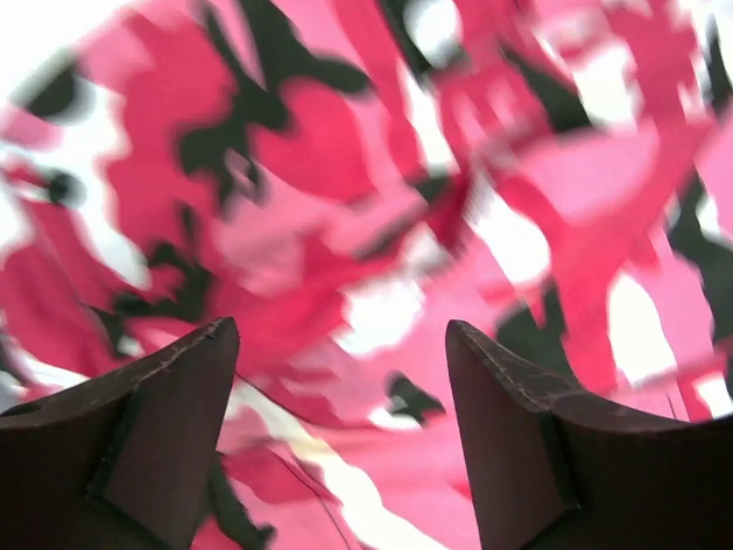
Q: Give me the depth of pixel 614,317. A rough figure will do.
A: It's roughly 28 cm from the lens.
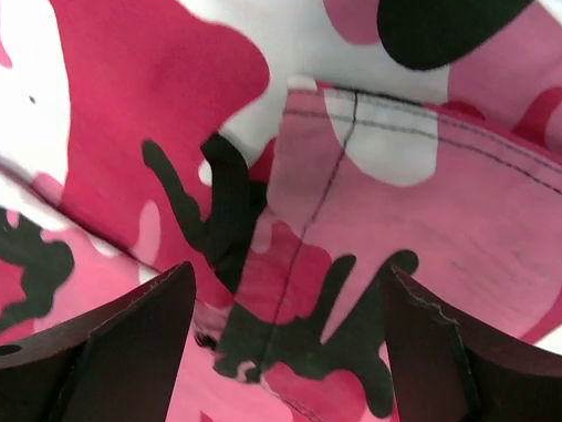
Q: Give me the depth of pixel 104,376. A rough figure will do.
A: It's roughly 9 cm from the lens.
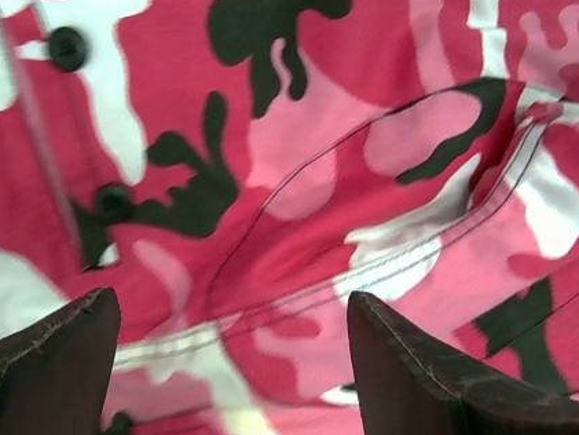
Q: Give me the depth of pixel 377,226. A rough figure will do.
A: It's roughly 27 cm from the lens.
